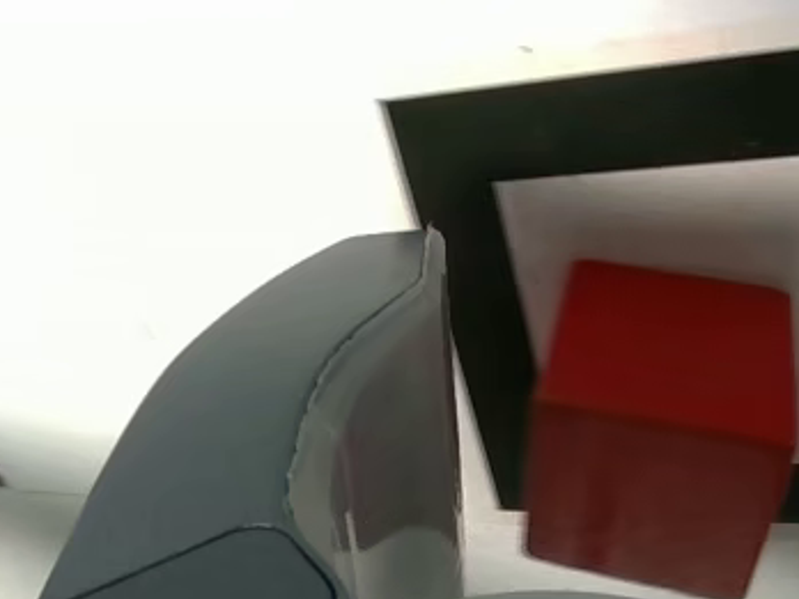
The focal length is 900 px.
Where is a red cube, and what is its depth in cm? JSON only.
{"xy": [662, 437], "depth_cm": 13.6}
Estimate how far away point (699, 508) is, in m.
0.142
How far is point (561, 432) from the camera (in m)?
0.142
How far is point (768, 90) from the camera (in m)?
0.141
